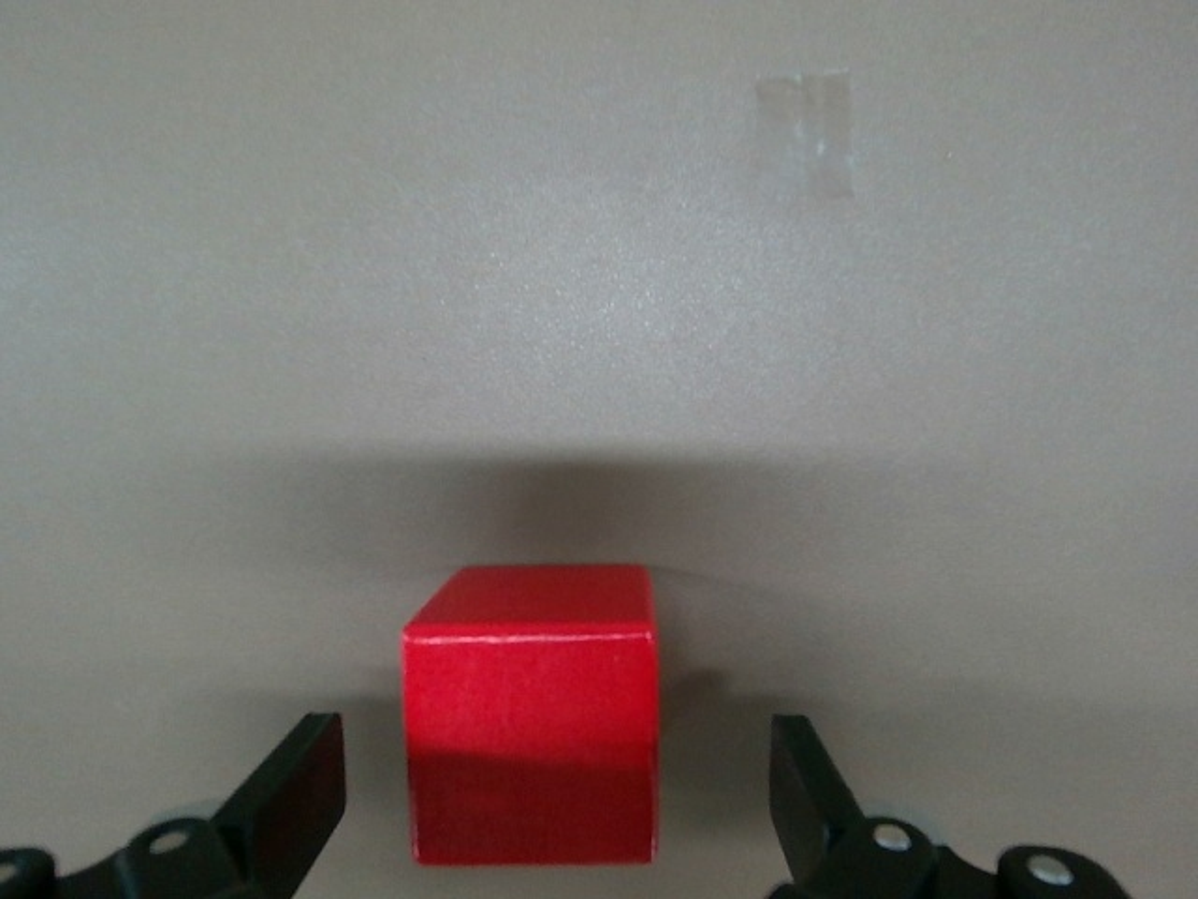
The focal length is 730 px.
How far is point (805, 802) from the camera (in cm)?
12.2
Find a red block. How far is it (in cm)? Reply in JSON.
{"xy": [530, 663], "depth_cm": 13.8}
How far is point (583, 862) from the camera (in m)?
0.144
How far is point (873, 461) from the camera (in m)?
0.179
